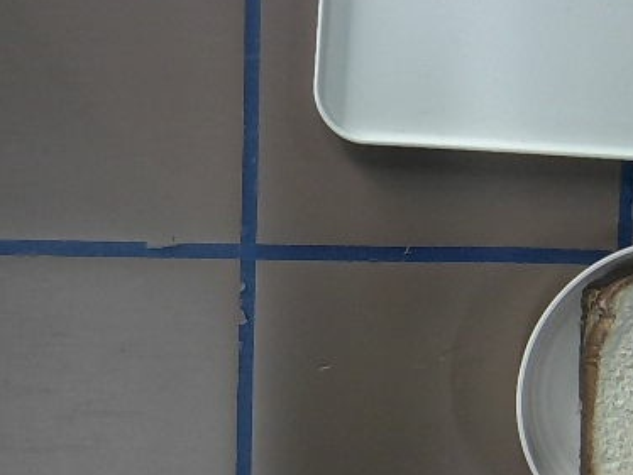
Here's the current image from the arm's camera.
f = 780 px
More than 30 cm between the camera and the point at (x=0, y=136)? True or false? True.
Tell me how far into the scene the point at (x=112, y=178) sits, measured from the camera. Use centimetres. 49.0 cm.
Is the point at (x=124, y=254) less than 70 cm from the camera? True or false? True.
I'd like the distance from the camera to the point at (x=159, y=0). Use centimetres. 49.3 cm.
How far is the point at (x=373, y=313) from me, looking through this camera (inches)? 19.7 in.
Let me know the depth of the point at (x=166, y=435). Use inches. 19.3 in.
